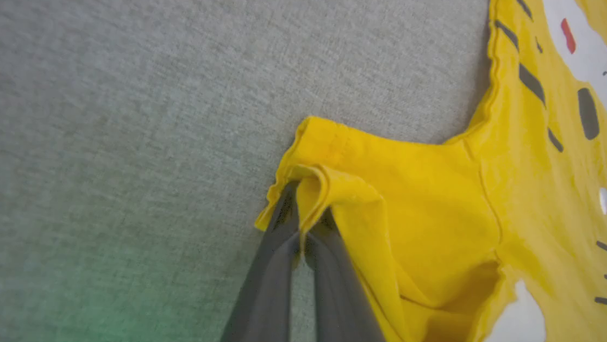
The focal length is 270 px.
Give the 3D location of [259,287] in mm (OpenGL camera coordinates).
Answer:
(-10, -27, -62)

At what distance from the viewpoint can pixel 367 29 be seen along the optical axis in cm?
10.0

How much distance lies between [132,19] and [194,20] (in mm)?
17

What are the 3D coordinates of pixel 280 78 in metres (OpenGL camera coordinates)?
(-0.008, 0.031, -0.088)

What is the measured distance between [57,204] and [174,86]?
0.04 meters

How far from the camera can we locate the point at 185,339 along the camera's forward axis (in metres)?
0.08

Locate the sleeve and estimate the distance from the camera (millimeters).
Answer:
[407,191], 111 millimeters

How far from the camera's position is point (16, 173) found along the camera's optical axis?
0.06 metres

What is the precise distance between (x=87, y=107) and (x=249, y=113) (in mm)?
44

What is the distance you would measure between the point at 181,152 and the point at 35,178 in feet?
0.12

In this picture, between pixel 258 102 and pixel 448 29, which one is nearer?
pixel 258 102

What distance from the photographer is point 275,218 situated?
84mm

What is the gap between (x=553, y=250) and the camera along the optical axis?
0.15 m

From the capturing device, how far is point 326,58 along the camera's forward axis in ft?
0.31

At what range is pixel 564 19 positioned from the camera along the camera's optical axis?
16.3 centimetres

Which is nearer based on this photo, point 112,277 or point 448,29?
point 112,277

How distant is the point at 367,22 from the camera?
100 millimetres
